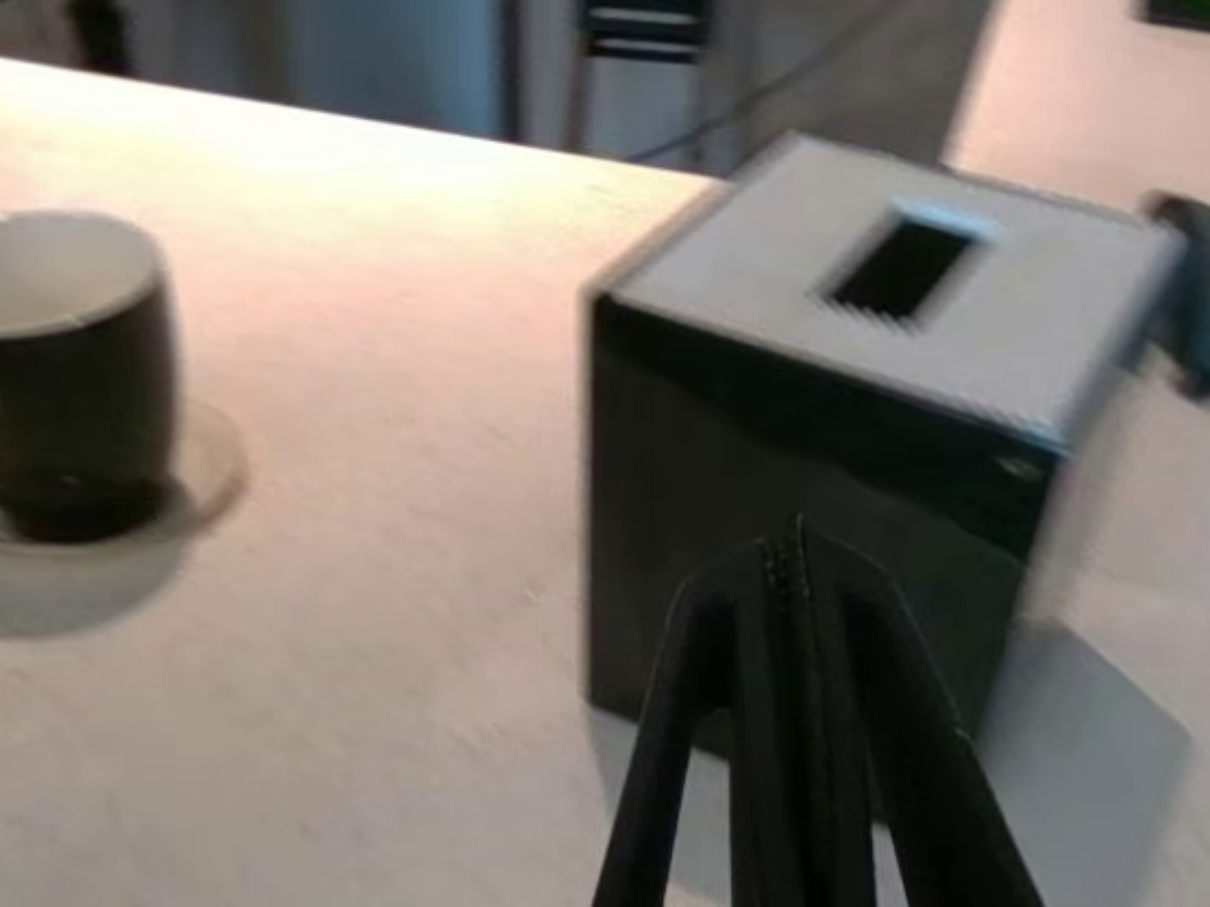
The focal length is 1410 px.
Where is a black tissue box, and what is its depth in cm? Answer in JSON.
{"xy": [878, 370], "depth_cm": 33.3}
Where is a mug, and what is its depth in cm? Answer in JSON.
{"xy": [31, 370], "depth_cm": 44.5}
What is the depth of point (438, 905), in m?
0.40
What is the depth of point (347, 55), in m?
1.90
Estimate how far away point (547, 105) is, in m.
1.89
